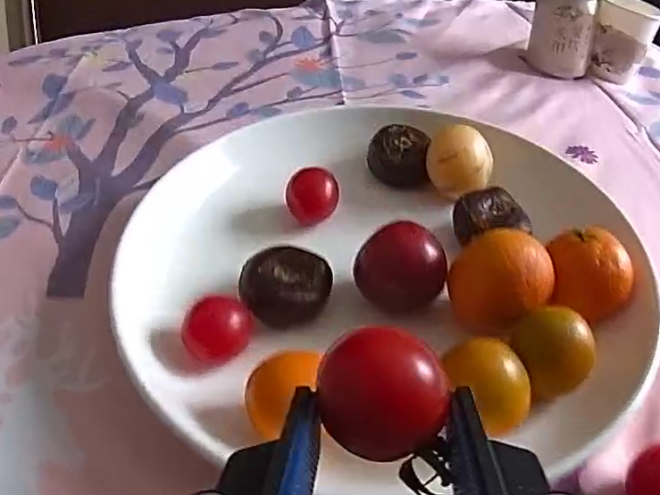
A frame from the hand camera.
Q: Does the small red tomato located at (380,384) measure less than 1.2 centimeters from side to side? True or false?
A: false
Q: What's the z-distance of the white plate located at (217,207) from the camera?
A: 28.7 centimeters, roughly.
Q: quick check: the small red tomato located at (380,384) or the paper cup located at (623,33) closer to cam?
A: Pretty sure it's the small red tomato.
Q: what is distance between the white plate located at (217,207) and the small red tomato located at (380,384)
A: That's roughly 20.6 centimeters.
